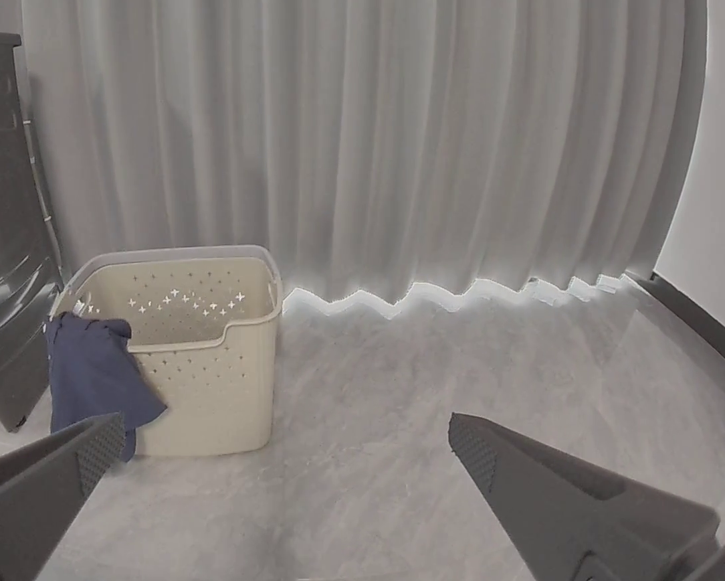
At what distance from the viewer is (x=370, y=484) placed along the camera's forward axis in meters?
0.654

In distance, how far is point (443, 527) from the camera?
23.45 inches

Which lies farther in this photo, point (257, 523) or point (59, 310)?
point (257, 523)

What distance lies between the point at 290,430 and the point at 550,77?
3.795 ft

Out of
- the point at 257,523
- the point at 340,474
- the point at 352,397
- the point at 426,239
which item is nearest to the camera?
the point at 257,523

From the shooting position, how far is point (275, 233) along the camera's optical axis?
91.6cm

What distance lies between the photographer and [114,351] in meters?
0.395

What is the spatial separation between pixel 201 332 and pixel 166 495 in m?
0.358

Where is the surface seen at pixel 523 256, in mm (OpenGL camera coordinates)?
(561, 105, -1192)

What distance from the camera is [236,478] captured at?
61.1 centimetres

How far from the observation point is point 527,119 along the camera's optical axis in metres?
0.937

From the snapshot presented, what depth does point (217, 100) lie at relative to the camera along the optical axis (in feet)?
2.368

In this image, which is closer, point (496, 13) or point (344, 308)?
point (496, 13)

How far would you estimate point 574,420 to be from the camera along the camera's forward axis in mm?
830

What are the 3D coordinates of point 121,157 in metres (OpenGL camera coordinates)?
(-0.620, 0.342, -0.719)

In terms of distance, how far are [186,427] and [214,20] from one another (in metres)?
0.891

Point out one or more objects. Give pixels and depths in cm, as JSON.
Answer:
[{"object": "basket", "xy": [196, 345], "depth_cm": 46.8}, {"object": "garment", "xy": [89, 373], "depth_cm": 38.5}]

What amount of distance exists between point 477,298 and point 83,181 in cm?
134.5
